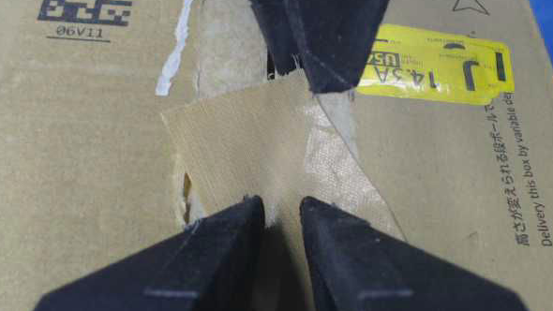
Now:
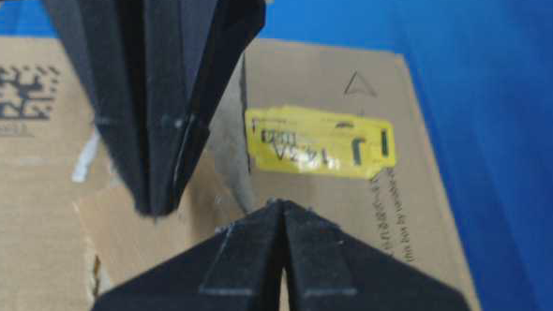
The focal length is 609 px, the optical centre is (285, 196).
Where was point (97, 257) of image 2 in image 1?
[187, 178]
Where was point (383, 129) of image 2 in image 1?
[498, 51]
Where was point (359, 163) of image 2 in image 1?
[472, 88]
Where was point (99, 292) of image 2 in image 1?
[190, 216]
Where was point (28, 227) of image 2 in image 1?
[109, 141]
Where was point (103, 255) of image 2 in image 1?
[194, 176]
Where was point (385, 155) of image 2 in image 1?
[502, 79]
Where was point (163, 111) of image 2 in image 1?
moved
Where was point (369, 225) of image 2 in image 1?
[486, 156]
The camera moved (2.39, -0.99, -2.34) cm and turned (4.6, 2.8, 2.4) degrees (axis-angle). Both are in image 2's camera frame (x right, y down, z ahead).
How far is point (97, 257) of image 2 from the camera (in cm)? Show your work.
Match in image 1: (187, 178)
Lens distortion: small
With the camera's turn undone = (187, 178) rotated by (-4.6, -2.8, -2.4) degrees = (156, 232)
Parallax in x = 156 - 97 = 59 px
Pixels from centre = 156 - 285 = -129 px
Depth = (focal length × move right - pixels from centre × move ahead) / parallax = (609 × 2.39 - (-129) × (-2.34)) / 59 = (1455.51 - 301.86) / 59 = 1153.65 / 59 = 19.6 cm
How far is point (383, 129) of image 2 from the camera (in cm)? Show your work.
Match in image 1: (498, 51)
Lens distortion: small
With the camera's turn undone = (498, 51) rotated by (-4.6, -2.8, -2.4) degrees = (457, 96)
Parallax in x = 457 - 383 = 74 px
Pixels from centre = 457 - 285 = 172 px
Depth = (focal length × move right - pixels from centre × move ahead) / parallax = (609 × 2.39 - 172 × (-2.34)) / 74 = (1455.51 - (-402.48)) / 74 = 1857.99 / 74 = 25.1 cm
